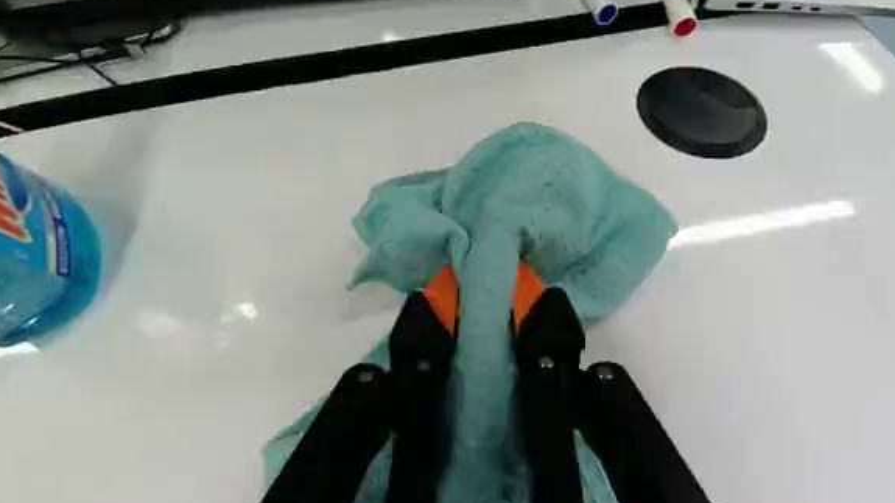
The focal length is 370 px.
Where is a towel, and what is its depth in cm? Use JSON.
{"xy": [531, 196], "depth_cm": 17.2}
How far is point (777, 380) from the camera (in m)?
0.19
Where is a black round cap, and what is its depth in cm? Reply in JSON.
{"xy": [704, 114], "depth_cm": 26.7}
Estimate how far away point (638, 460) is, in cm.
9.8
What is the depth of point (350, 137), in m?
0.27
